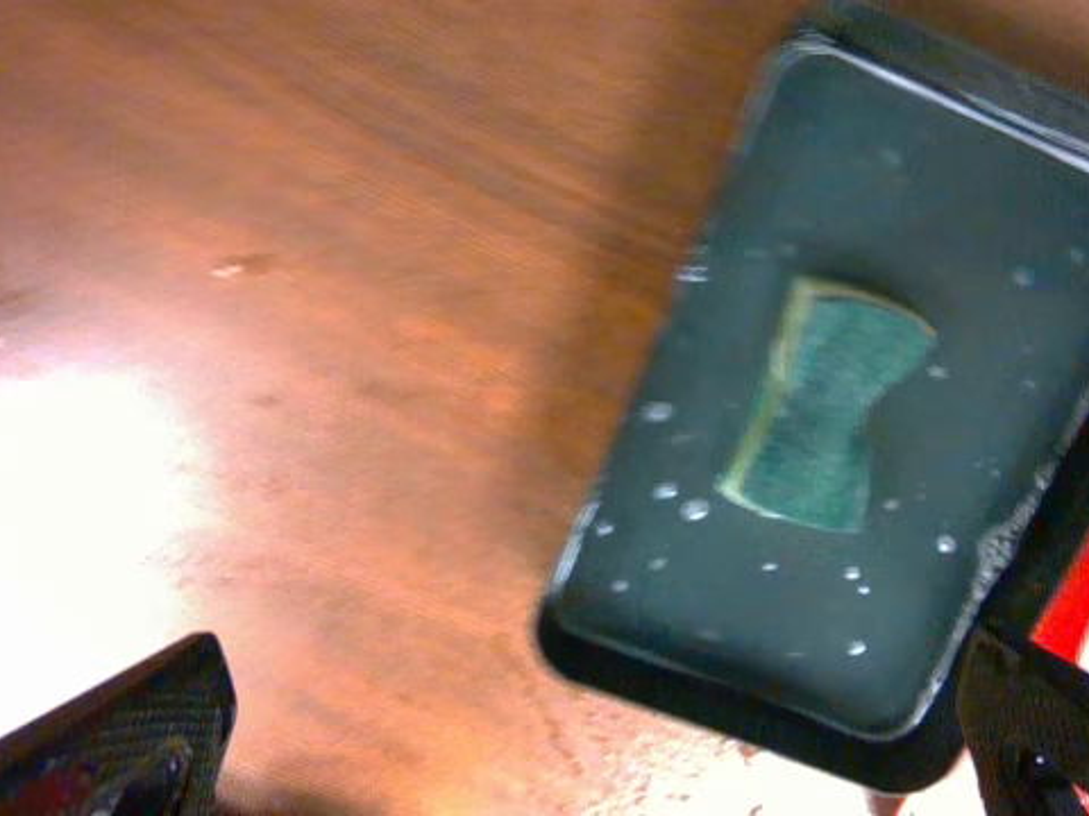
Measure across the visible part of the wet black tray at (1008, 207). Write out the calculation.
Real size ≈ 28.1 cm
Edge pixels: (746, 740), (1042, 83)
Size in pixels = sqrt((1042 - 746)^2 + (740 - 83)^2) = 721 px
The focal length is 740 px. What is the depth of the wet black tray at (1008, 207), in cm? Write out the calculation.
Distance = focal length * real size / size in pixels = 740 * 28.1 / 721 = 28.8 cm
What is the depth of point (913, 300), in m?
0.301
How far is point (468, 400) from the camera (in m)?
0.315
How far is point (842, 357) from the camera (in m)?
0.299
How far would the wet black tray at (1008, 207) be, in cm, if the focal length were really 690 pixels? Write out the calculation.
Distance = focal length * real size / size in pixels = 690 * 28.1 / 721 = 26.9 cm
